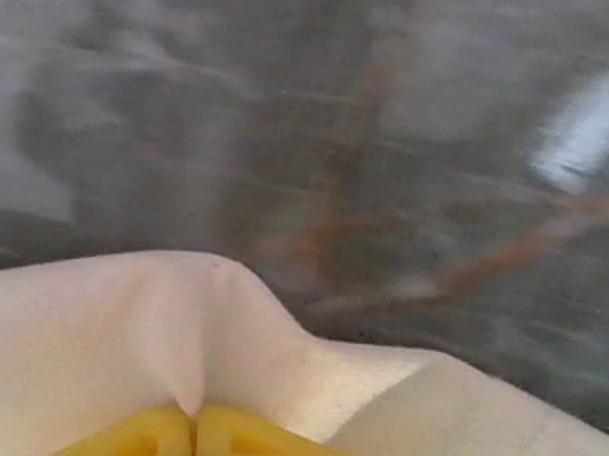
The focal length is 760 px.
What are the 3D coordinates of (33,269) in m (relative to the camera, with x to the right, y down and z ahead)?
(-0.031, 0.005, 0.083)

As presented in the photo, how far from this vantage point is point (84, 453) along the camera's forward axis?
0.078 metres

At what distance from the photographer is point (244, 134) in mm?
84

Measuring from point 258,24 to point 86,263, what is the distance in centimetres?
3.3

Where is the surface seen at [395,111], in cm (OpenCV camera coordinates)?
(1.0, -1.3, 8.4)

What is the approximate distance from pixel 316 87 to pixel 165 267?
2.6cm

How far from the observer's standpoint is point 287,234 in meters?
0.088

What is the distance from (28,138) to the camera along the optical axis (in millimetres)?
82

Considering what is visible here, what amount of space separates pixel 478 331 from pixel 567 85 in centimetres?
3.0

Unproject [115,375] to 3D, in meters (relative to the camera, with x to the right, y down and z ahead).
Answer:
(-0.021, 0.017, 0.085)

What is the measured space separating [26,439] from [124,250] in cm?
2.5

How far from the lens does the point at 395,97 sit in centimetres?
8.3

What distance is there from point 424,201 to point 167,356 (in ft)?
0.110

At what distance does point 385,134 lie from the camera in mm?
85

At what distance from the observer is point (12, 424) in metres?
0.086

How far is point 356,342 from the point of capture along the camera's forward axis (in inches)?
3.63

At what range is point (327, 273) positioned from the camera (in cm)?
9.0
